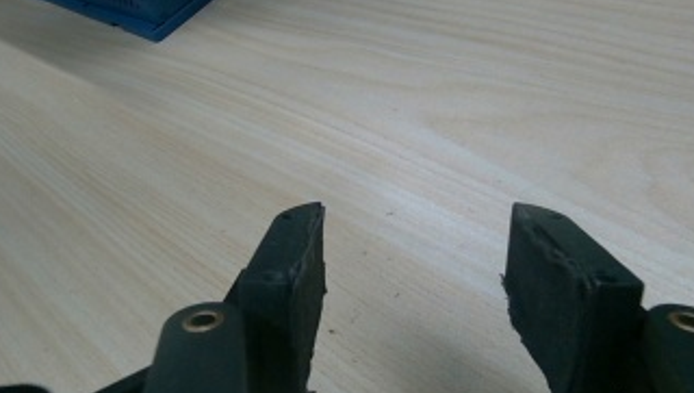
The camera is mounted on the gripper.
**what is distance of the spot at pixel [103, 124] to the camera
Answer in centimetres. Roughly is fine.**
Approx. 24 centimetres.

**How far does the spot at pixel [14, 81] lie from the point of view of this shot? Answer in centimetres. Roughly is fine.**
Approx. 29 centimetres.

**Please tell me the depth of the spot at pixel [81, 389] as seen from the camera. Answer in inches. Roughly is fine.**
Approx. 6 inches.

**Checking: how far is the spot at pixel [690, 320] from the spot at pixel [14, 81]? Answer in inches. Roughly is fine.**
Approx. 14 inches.

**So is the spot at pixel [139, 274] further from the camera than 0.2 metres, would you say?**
No.

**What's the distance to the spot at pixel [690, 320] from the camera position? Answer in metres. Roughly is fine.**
Approx. 0.06 metres.

